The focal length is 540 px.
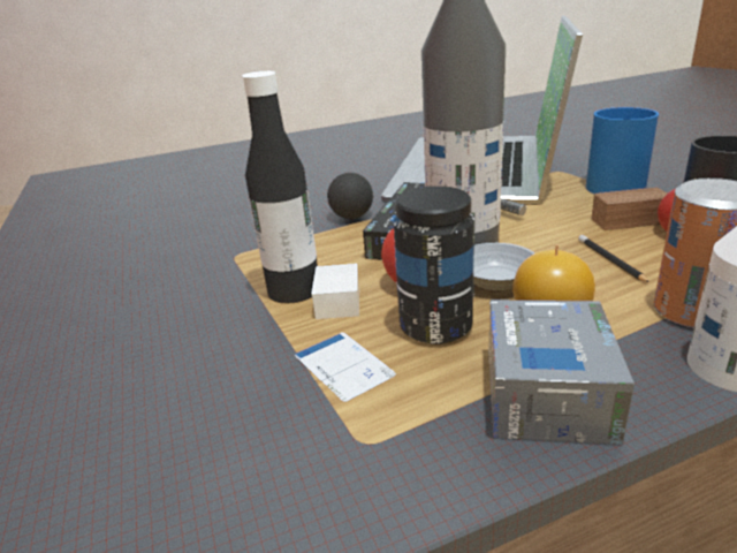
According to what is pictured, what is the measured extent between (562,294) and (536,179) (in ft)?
1.381

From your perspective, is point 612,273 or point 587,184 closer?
point 612,273

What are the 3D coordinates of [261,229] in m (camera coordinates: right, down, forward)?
(-0.109, -0.047, 0.551)

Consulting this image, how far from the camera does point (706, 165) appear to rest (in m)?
0.659

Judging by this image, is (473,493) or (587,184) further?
(587,184)

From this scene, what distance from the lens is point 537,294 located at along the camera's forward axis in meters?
0.478

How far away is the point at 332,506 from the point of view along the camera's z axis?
0.351 meters

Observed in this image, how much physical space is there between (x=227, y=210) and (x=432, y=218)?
51.4cm

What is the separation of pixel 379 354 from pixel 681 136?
86.9cm

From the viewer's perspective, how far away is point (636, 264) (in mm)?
602

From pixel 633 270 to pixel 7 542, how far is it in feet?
1.931

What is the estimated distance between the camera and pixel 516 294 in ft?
1.647

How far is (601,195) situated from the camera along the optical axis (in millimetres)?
693

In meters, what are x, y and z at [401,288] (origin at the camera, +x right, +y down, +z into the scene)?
(0.029, 0.011, 0.487)

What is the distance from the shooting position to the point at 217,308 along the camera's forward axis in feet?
1.937

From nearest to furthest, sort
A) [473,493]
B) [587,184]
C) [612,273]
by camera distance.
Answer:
[473,493], [612,273], [587,184]

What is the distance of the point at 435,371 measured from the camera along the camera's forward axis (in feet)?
1.520

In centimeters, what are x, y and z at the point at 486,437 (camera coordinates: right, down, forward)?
(8.6, 11.7, 39.3)

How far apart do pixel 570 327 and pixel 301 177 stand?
0.290m

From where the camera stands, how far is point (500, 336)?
0.406 m

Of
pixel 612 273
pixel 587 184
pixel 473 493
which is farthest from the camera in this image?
pixel 587 184

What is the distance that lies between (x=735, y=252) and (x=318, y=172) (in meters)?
0.744
